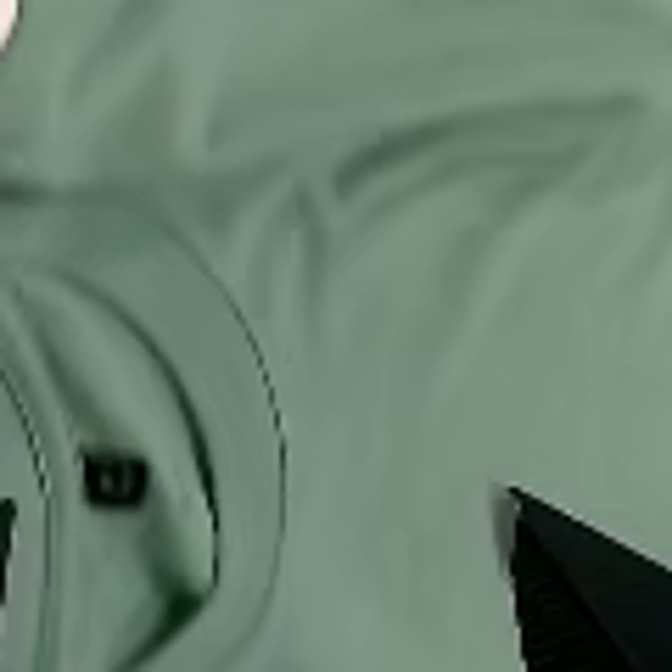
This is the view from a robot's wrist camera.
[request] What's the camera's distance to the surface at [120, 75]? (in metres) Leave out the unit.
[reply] 0.292
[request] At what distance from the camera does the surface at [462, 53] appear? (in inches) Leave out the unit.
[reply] 13.8
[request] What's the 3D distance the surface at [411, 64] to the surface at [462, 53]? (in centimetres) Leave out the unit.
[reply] 1.7
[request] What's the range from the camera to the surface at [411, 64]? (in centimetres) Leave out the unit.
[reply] 34.3
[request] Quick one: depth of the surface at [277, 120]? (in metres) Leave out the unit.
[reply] 0.321
